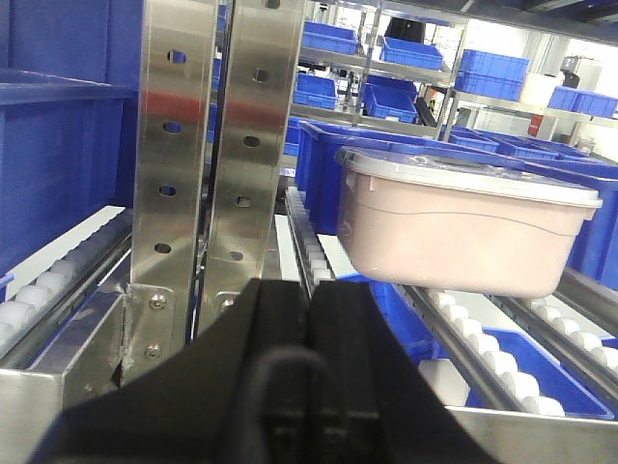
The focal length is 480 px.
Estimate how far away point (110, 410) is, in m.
0.06
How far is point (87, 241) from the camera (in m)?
0.51
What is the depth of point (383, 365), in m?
0.08
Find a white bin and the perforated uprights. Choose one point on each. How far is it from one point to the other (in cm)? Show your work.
White bin: at (463, 222), depth ≈ 56.6 cm
Perforated uprights: at (188, 147), depth ≈ 34.7 cm
Difference in the image plane ≈ 28.1 cm
Depth difference = 56.6 - 34.7 = 21.9 cm
Straight-line distance = sqrt(difference in the image plane^2 + depth difference^2) = sqrt(28.1^2 + 21.9^2) = 35.6 cm
